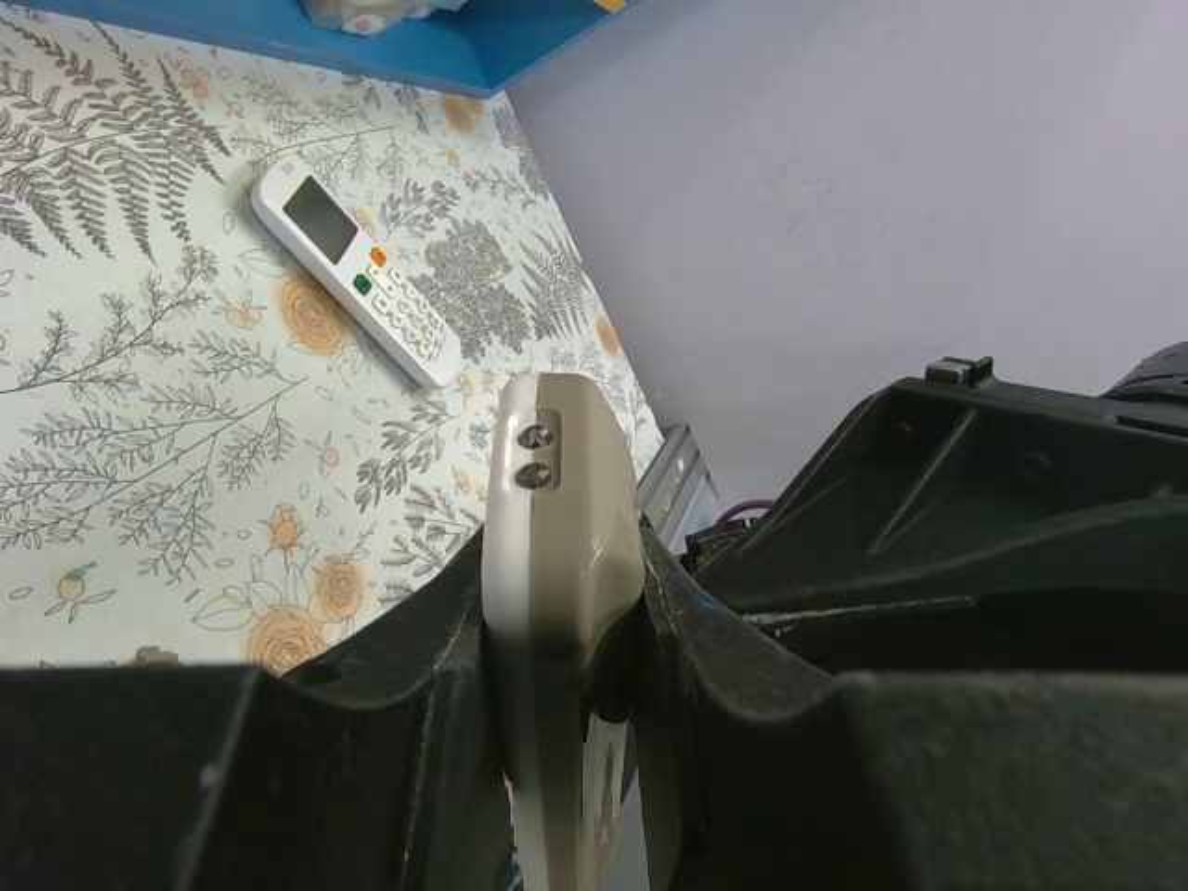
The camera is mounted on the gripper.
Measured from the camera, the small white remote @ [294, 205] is 36 centimetres away.
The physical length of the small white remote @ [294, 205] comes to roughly 14 centimetres.
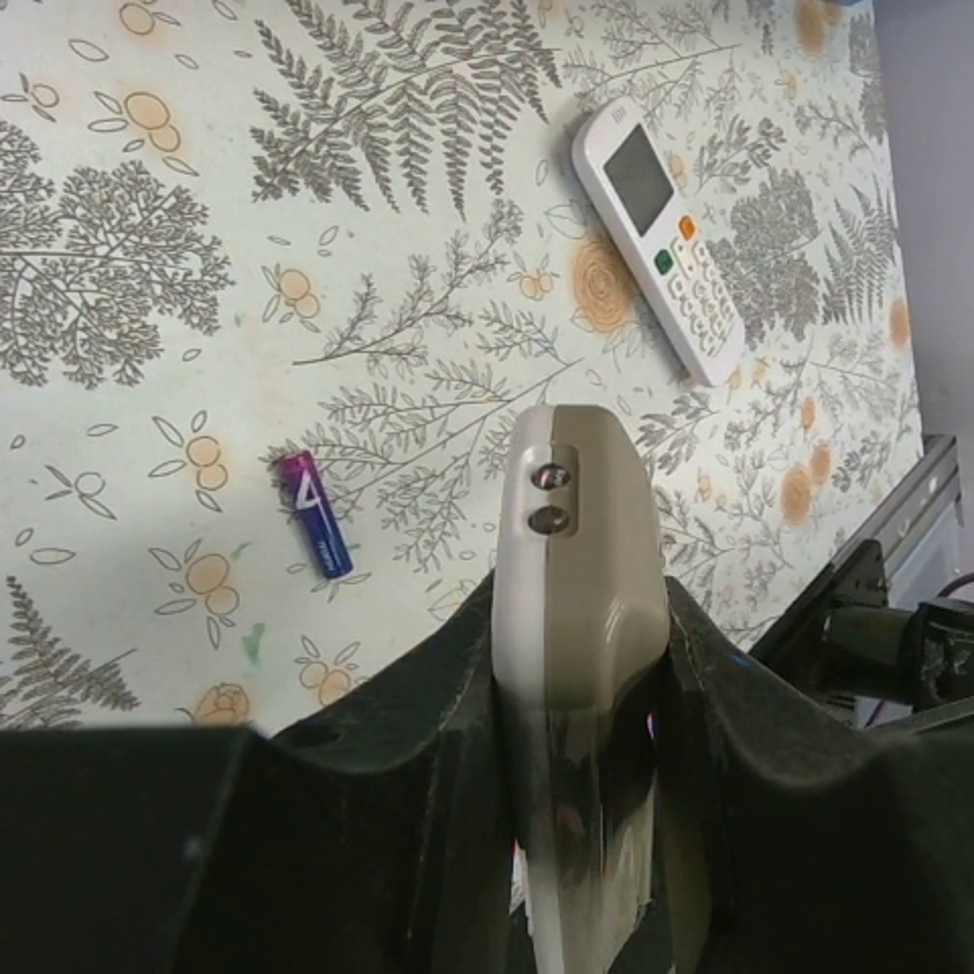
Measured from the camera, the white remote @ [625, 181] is 34 centimetres away.
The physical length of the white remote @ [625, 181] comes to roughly 14 centimetres.
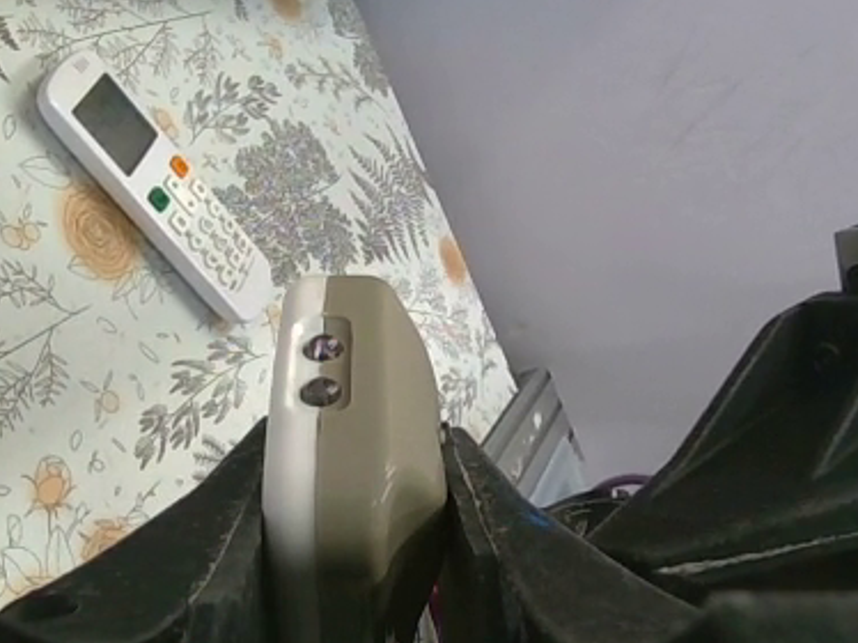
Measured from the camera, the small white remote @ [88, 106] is 38 centimetres away.
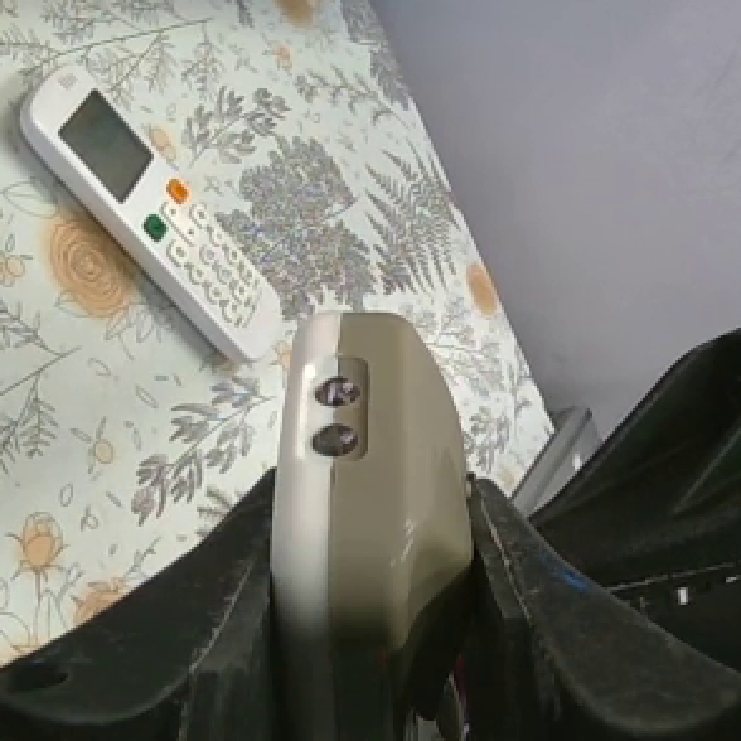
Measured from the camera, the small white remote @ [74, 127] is 38 centimetres away.
